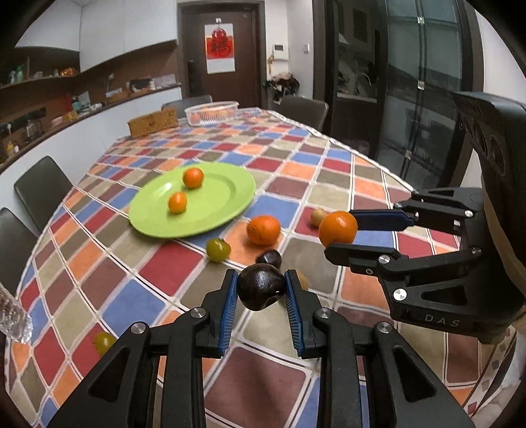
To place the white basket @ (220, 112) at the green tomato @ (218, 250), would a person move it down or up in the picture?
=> Down.
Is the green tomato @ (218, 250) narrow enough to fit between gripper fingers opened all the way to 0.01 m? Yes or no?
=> No.
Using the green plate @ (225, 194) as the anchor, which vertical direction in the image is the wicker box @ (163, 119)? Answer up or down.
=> Up.
